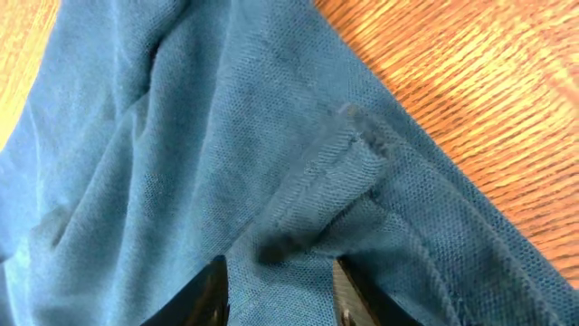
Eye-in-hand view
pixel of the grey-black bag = not in this picture
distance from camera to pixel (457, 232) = 8 centimeters
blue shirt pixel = (226, 154)
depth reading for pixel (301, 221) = 9 centimeters
